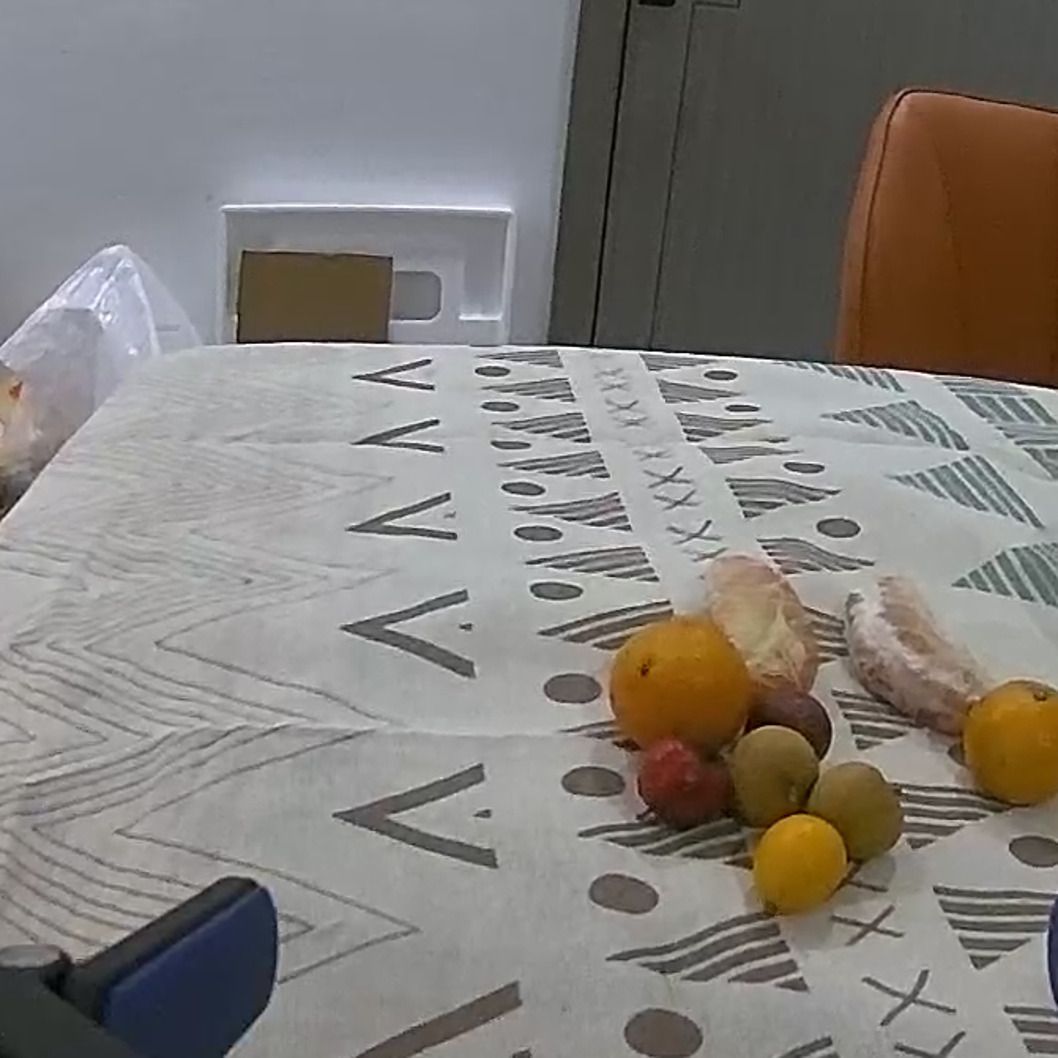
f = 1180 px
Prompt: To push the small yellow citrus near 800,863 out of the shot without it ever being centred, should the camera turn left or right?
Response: Left

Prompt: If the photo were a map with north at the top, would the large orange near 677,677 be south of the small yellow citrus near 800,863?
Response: No

